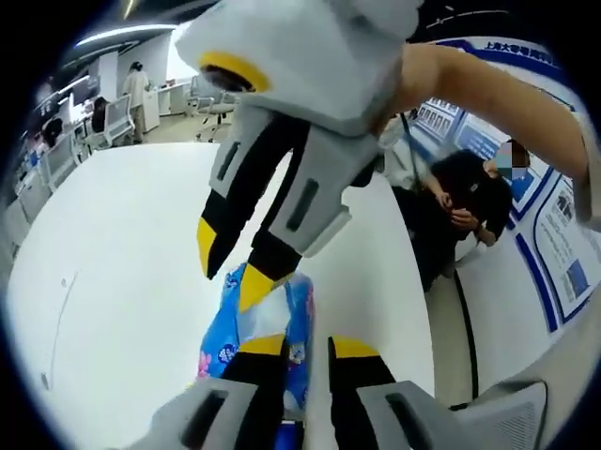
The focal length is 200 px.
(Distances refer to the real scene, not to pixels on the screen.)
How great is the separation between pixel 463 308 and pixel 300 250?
67.31 inches

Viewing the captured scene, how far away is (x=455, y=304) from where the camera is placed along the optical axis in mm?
1197

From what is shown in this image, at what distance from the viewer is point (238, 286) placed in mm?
168

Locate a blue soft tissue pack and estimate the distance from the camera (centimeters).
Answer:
(232, 328), 13.9 centimeters

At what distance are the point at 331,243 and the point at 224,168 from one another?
0.212 m

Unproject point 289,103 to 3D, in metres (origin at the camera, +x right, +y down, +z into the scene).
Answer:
(-0.008, -0.053, 0.060)

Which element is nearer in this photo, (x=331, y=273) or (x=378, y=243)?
(x=331, y=273)

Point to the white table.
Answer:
(122, 253)

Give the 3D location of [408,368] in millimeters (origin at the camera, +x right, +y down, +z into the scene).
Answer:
(122, 154, 188)

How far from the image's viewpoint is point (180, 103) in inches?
97.39

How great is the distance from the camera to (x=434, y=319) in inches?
42.93

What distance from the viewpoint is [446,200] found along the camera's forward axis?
0.703m

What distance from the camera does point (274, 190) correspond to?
350mm

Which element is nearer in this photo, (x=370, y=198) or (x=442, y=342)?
(x=370, y=198)

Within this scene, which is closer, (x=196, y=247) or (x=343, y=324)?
(x=343, y=324)

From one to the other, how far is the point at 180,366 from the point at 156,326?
0.055 meters

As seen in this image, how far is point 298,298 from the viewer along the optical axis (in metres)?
0.167

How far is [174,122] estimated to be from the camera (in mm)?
2441

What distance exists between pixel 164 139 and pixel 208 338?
317.9cm

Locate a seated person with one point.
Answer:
(469, 202)
